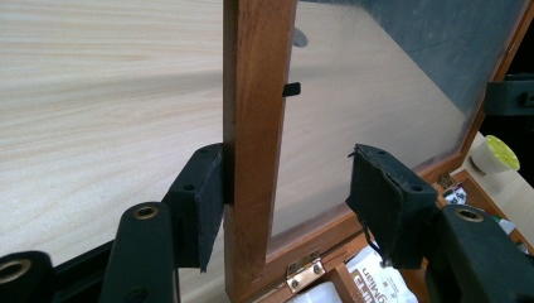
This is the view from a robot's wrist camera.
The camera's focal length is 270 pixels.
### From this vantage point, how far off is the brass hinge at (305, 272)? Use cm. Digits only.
14.0

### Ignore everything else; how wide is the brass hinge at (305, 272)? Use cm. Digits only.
1.2

